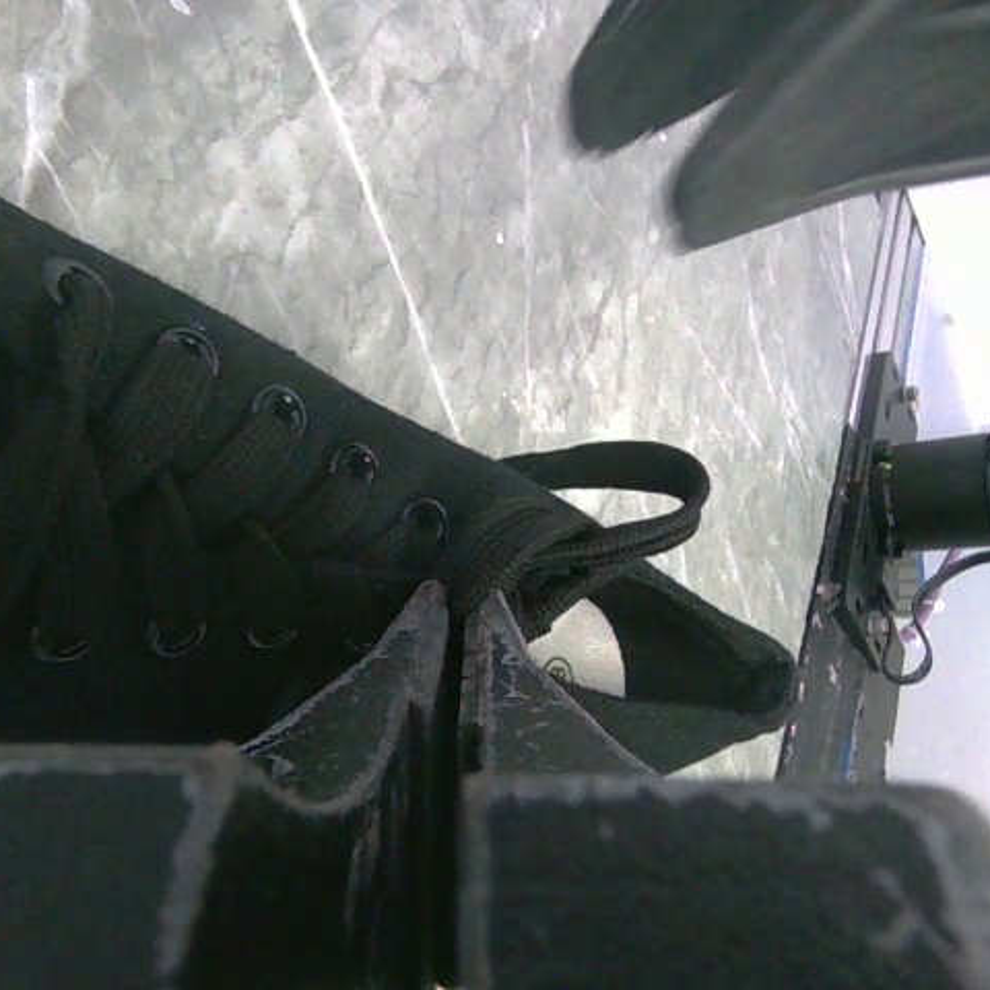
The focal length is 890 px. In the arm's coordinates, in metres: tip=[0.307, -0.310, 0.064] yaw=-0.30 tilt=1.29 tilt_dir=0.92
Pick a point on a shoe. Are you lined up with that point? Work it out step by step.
Shoe: pixel (25, 516)
Spot straight below the gripper: (255, 623)
Error right in the picture ≈ -0.067 m
Error up in the picture ≈ 0.004 m
Picture right, in the arm's axes = (cos(yaw), sin(yaw)) = (cos(-0.30), sin(-0.30)) = (0.955, -0.296)
Picture up, in the arm's axes = (-sin(yaw), cos(yaw)) = (0.296, 0.955)
Move = error right × picture right + error up × picture up = -0.067 × (0.955, -0.296) + 0.004 × (0.296, 0.955) = (-0.063, 0.024) m
New position = tip + move = (0.307, -0.310) + (-0.063, 0.024) = (0.244, -0.286) m
Length of the move = √((-0.063)² + 0.024²) = 0.067 m
Lined up (within 0.02 m)? 0.067 ≥ 0.02, so no
